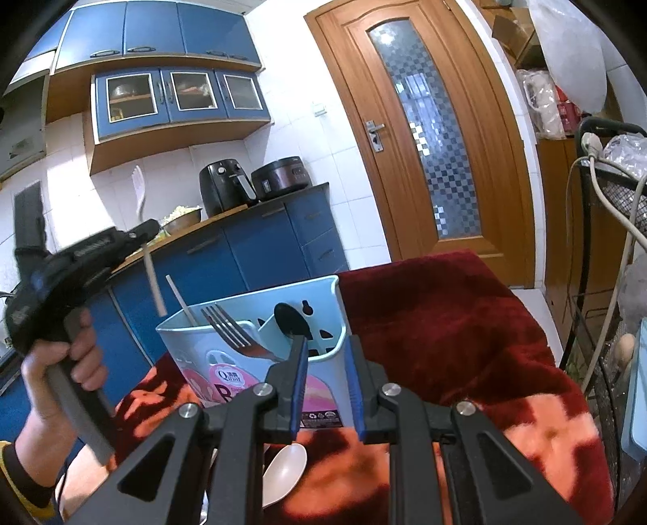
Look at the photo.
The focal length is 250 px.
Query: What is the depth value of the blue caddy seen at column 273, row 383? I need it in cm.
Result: 8.5
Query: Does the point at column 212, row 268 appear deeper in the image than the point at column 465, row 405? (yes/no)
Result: Yes
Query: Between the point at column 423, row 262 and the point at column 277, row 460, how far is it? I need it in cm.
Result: 36.6
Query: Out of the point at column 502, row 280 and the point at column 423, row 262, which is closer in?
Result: point at column 423, row 262
